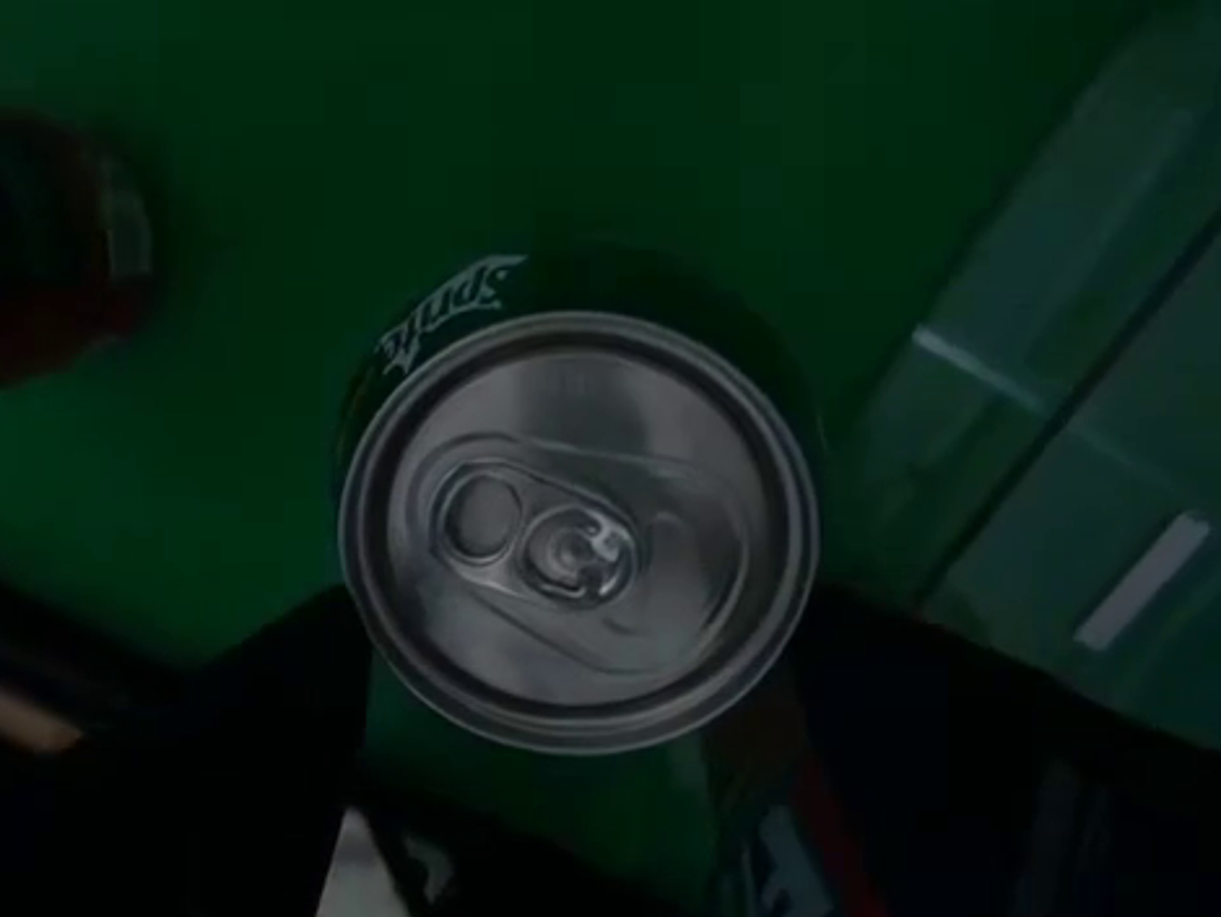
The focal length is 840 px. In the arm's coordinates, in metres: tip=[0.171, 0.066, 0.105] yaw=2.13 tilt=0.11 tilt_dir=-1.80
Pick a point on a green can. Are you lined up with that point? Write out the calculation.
Green can: pixel (580, 515)
Going straight down, the gripper lands at: (574, 622)
Error right in the image ≈ 0.000 m
Error up in the image ≈ 0.015 m
Image right, in the arm's axes = (cos(yaw), sin(yaw)) = (cos(2.13), sin(2.13)) = (-0.531, 0.848)
Image up, in the arm's axes = (-sin(yaw), cos(yaw)) = (-0.848, -0.531)
Move = error right * image right + error up * image up = 0.000 * (-0.531, 0.848) + 0.015 * (-0.848, -0.531) = (-0.013, -0.008) m
Target = tip + move = (0.171, 0.066) + (-0.013, -0.008) = (0.158, 0.058) m
Length of the move = sqrt((-0.013)^2 + (-0.008)^2) = 0.015 m
Lined up (within 0.02 m)? 0.015 < 0.02, so yes
